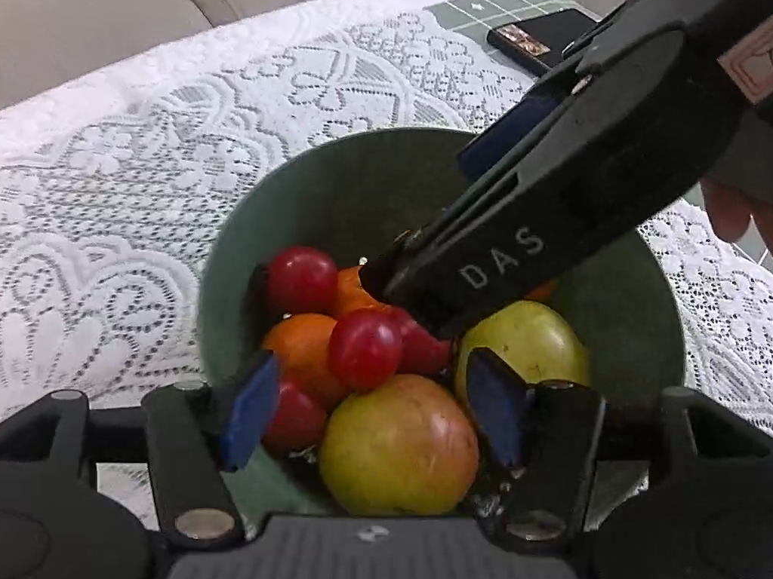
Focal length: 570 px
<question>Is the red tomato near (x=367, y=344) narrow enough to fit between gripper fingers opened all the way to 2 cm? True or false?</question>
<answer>false</answer>
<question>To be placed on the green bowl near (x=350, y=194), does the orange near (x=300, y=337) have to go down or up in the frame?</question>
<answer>up</answer>
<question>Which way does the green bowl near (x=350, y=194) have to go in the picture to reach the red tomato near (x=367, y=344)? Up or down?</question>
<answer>down</answer>
